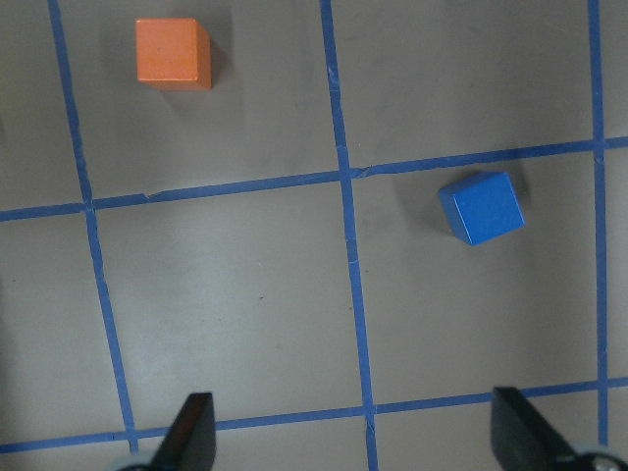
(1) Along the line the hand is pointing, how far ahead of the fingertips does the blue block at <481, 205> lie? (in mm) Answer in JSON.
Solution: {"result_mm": 230}
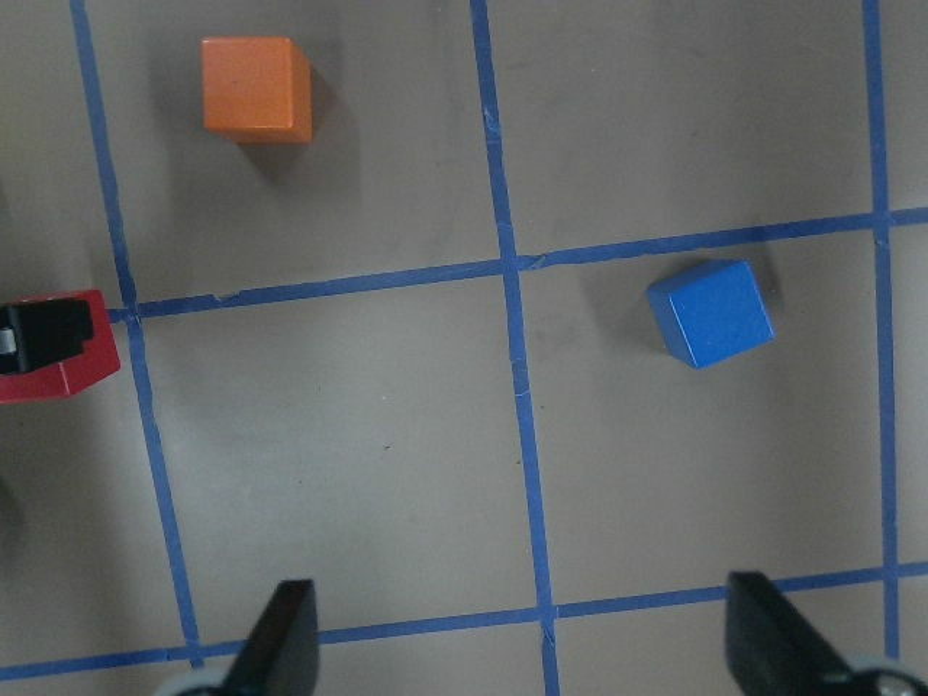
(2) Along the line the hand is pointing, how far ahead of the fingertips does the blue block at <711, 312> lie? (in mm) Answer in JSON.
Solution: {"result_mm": 232}
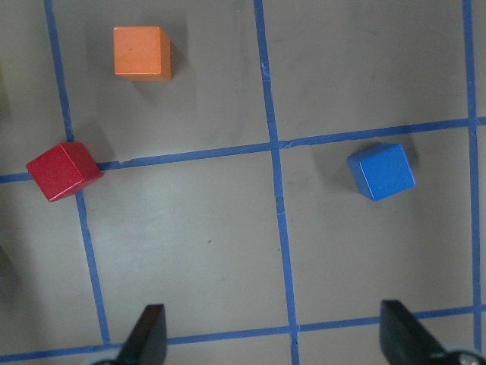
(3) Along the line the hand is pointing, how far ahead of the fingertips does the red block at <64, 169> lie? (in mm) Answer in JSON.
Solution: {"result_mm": 230}
